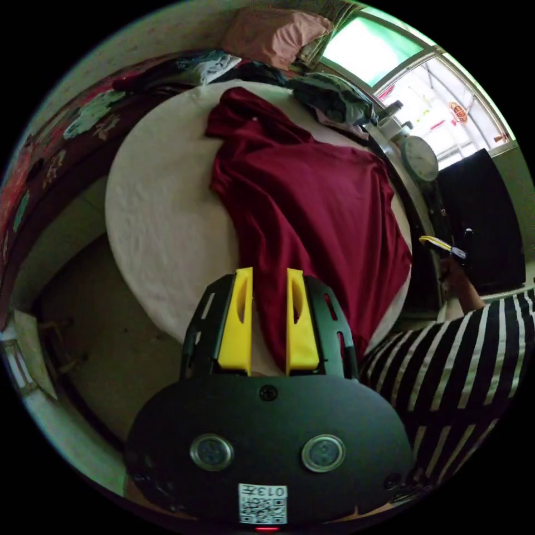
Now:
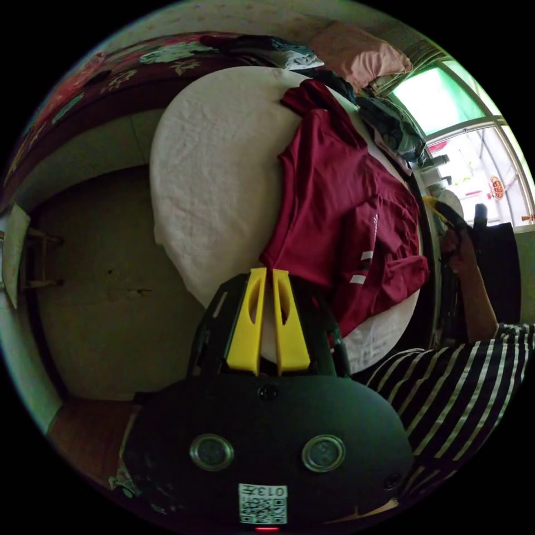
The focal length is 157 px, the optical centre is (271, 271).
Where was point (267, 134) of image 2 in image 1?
[204, 185]
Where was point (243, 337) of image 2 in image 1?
moved
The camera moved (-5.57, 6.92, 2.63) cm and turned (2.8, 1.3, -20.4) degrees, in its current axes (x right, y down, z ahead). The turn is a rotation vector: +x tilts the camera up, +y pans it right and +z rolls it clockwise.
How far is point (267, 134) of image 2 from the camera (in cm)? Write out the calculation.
In image 1: (204, 185)
Lens distortion: too large to triangulate
Estimated depth ≈ 20.9 cm
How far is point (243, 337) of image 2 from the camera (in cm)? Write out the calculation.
In image 1: it moved, so can't triangulate
Estimated depth ≈ 7.2 cm
